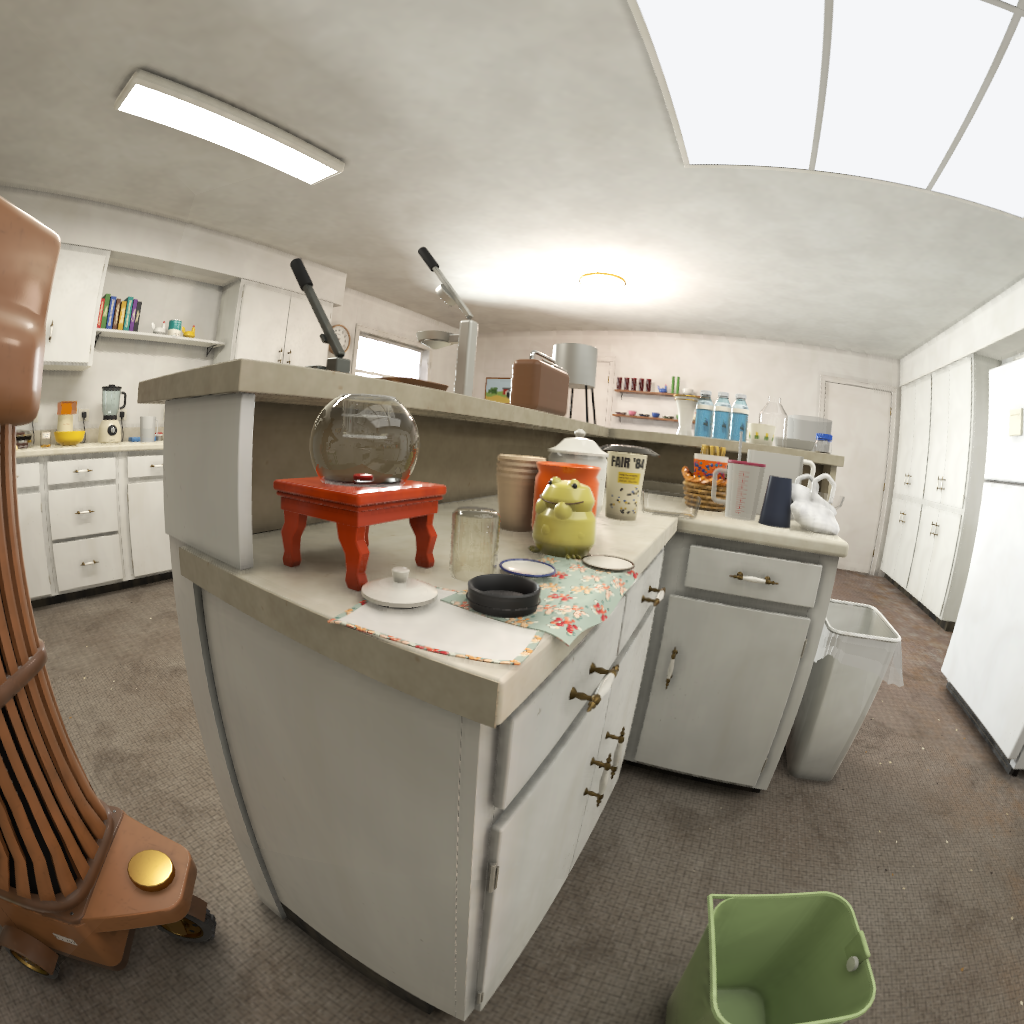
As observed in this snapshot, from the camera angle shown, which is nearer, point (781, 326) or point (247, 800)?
point (247, 800)

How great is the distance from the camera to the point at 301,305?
3345 millimetres

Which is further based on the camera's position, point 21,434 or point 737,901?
point 21,434

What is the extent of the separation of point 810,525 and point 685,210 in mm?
2066

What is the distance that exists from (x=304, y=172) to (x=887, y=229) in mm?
3136

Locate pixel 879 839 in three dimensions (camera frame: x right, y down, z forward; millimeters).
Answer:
(1122, 1000, 863)

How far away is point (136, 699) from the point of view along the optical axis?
1.299 metres

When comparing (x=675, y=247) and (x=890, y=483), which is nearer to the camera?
(x=675, y=247)

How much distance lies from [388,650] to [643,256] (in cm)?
341.4

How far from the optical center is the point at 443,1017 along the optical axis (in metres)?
0.506

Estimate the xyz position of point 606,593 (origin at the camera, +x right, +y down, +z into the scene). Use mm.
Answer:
(106, 92, 516)

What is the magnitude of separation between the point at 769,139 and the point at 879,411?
404.3 cm

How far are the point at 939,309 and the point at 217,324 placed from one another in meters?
5.622

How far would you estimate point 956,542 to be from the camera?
2.413m

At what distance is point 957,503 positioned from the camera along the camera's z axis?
2.452 metres

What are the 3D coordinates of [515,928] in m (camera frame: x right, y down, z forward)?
(0.006, 0.656, 0.534)

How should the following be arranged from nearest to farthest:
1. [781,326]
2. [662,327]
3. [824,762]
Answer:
[824,762], [781,326], [662,327]

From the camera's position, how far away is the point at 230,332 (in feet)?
9.443

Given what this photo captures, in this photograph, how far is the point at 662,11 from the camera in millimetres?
773

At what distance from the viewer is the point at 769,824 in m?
1.045

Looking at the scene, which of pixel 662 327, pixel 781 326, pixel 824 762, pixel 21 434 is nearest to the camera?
pixel 824 762

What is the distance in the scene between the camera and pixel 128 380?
241.1cm

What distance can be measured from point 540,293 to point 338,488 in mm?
4253
